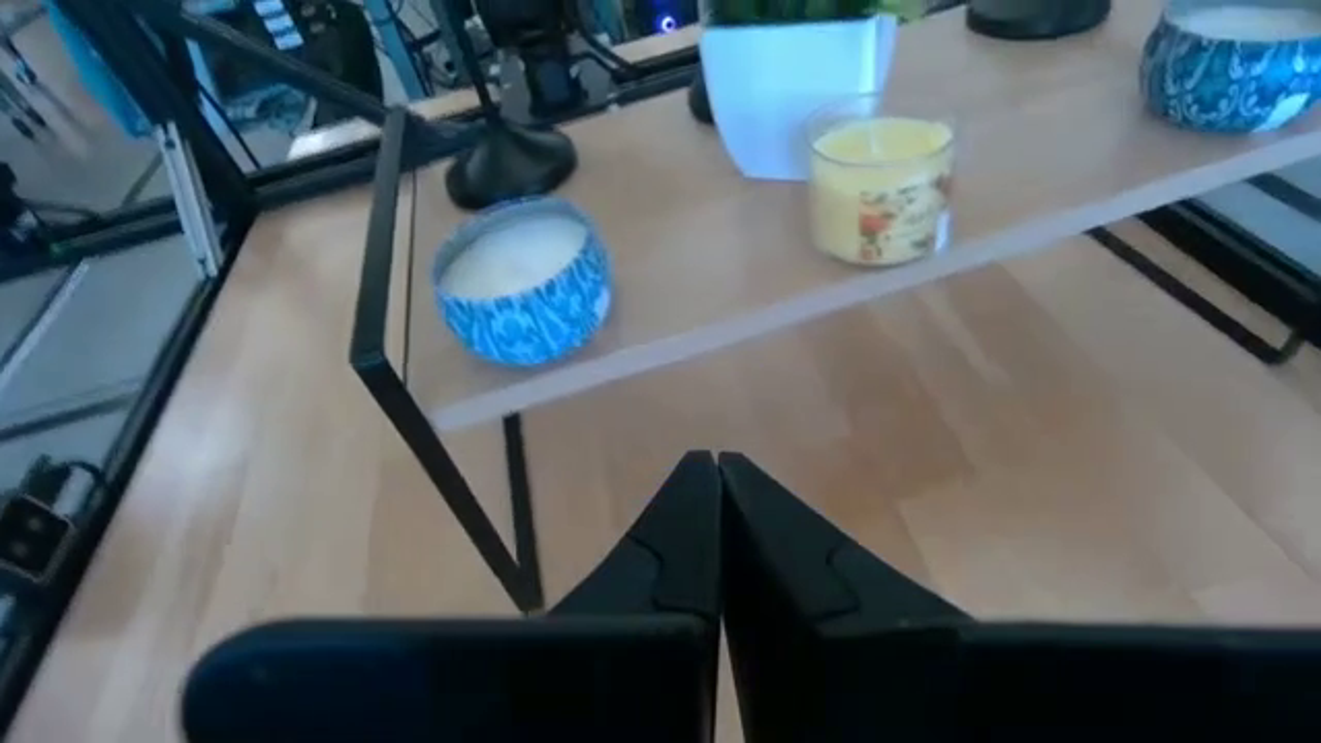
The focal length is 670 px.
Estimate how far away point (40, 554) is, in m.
0.393
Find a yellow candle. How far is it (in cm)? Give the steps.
Pixel: (882, 157)
Opposite edges: (881, 118), (881, 265)
Size in the image = 265 − 118 = 147 px
True size ≈ 5.3 cm
Depth = focal length × true size ÷ size in the image = 670 × 5.3 ÷ 147 = 24.2 cm
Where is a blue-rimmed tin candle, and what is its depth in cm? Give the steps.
Pixel: (521, 269)
Opposite edges: (437, 304), (607, 262)
Size in the image = √((607 − 437)² + (304 − 262)²) = 175 px
True size ≈ 5.8 cm
Depth = focal length × true size ÷ size in the image = 670 × 5.8 ÷ 175 = 22.2 cm
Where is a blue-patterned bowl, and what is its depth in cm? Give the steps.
Pixel: (521, 329)
Opposite edges: (440, 311), (606, 255)
Size in the image = √((606 − 440)² + (311 − 255)²) = 175 px
True size ≈ 5.8 cm
Depth = focal length × true size ÷ size in the image = 670 × 5.8 ÷ 175 = 22.2 cm
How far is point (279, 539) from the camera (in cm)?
39.9
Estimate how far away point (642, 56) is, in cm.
79.4
